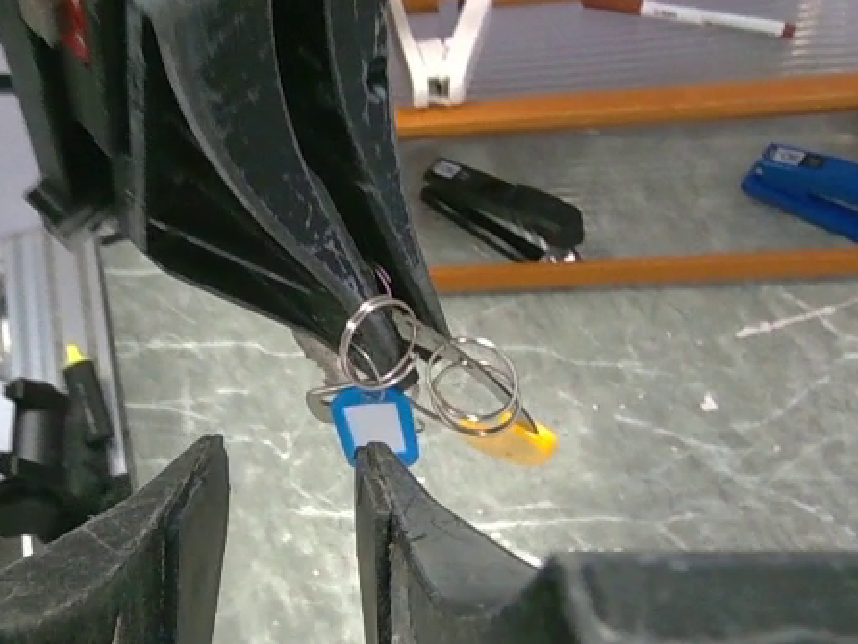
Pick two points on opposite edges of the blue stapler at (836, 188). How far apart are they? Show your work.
Physical size ≈ 5.4 cm
Opposite edges: (828, 228), (842, 161)
Size in the image = √((842 − 828)² + (228 − 161)²) = 68 px
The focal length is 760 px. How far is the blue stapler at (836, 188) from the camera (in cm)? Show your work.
Depth = focal length × physical size ÷ size in the image = 760 × 5.4 ÷ 68 = 60.4 cm
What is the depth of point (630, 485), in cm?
54.3
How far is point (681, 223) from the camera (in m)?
0.638
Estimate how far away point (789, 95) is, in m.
0.485
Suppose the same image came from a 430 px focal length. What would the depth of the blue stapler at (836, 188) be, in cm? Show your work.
Depth = focal length × physical size ÷ size in the image = 430 × 5.4 ÷ 68 = 34.1 cm
